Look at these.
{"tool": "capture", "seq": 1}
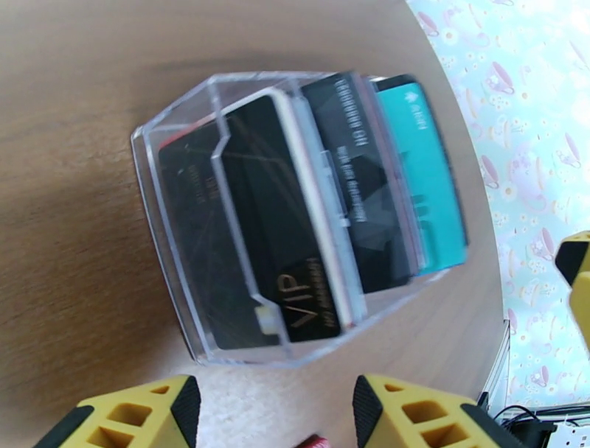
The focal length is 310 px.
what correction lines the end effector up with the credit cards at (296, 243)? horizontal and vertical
Right by 3 millimetres; up by 36 millimetres.
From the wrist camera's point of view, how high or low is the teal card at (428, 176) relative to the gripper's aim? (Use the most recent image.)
Up by 49 millimetres.
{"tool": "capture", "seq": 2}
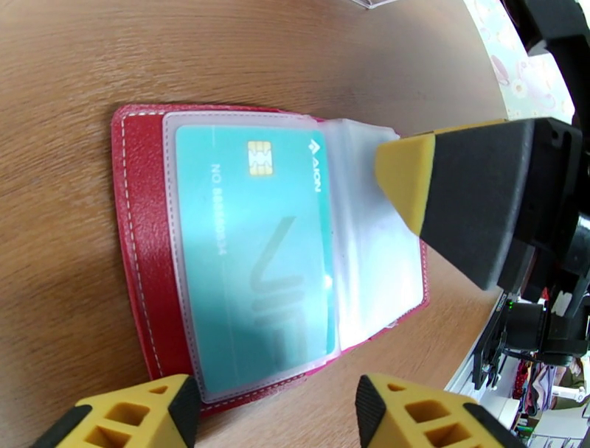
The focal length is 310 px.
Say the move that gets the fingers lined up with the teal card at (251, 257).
Left by 11 millimetres; up by 32 millimetres.
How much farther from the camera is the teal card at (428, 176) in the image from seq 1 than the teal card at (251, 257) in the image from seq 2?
25 millimetres.
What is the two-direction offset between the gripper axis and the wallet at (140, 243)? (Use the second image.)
Left by 41 millimetres; up by 44 millimetres.
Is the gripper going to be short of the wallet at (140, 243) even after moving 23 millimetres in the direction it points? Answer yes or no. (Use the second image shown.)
No.
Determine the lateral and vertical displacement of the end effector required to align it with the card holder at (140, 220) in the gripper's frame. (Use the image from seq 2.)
Left by 41 millimetres; up by 50 millimetres.
